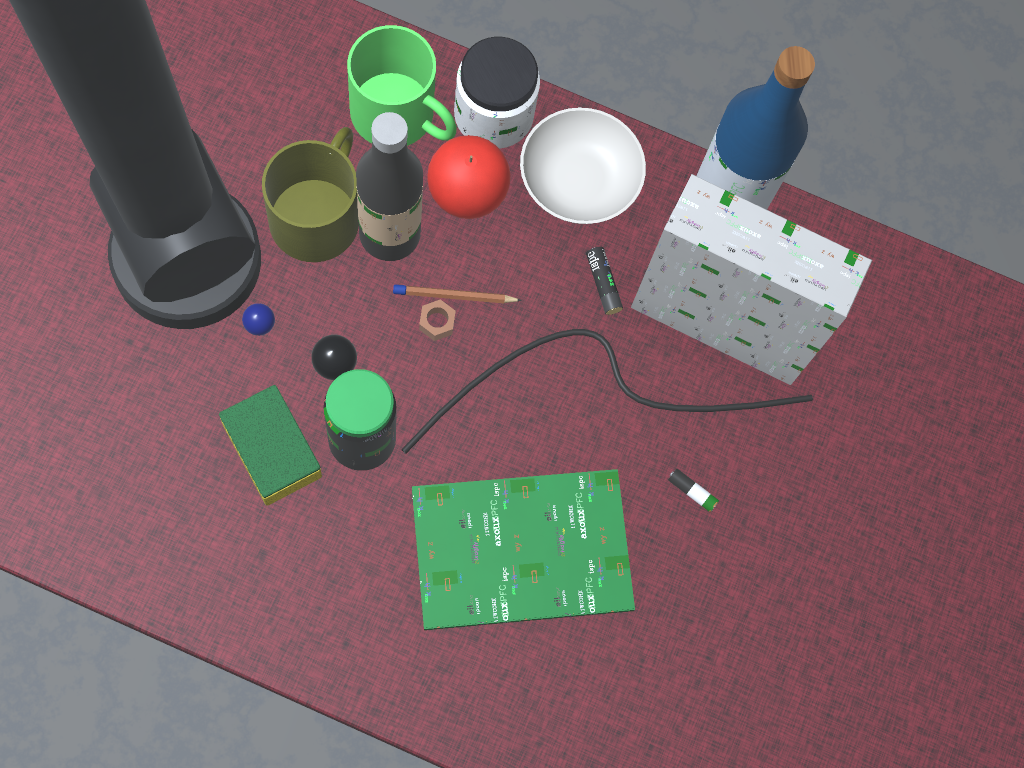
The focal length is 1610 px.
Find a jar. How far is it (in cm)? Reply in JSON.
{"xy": [360, 419], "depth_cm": 138.2}
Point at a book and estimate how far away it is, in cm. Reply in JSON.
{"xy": [521, 549], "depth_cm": 148.1}
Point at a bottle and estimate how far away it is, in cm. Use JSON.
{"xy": [761, 132], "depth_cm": 139.2}
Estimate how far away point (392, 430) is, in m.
1.429
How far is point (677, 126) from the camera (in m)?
2.571
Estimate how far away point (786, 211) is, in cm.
160.9
